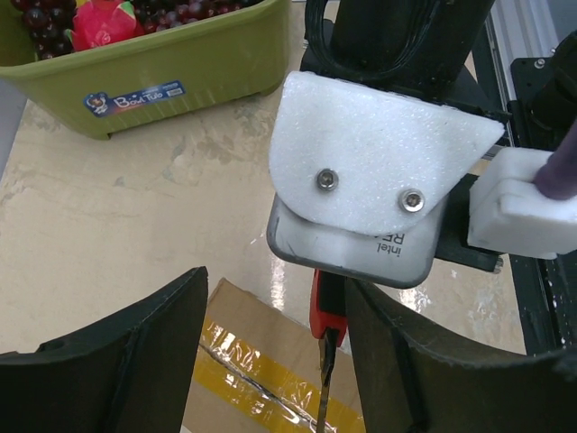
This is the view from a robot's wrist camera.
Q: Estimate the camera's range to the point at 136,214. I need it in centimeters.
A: 47.8 cm.
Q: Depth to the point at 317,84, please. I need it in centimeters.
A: 7.9 cm.
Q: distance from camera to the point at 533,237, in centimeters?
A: 6.8 cm.
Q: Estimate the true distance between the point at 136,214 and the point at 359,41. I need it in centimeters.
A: 42.6 cm.
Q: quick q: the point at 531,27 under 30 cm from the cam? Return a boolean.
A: False
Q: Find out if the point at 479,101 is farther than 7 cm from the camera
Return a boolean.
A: True
